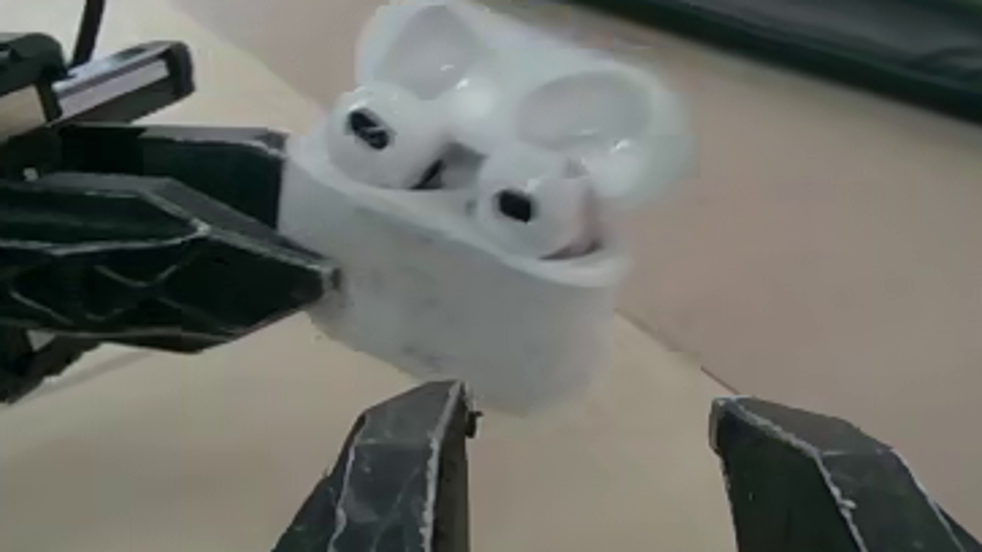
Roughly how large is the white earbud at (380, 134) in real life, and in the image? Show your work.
True span: about 1.9 cm
Opposite edges: (334, 111), (436, 162)
Apparent span = sqrt((436 - 334)^2 + (162 - 111)^2) = 114 px
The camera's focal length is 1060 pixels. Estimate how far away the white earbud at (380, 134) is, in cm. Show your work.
Distance = focal length * true span / apparent span = 1060 * 1.9 / 114 = 17.7 cm
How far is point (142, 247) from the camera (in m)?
0.165
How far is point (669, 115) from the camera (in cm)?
16.9
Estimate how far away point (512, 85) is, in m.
0.170
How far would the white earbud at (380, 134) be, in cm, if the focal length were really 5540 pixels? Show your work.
Distance = focal length * true span / apparent span = 5540 * 1.9 / 114 = 92.3 cm
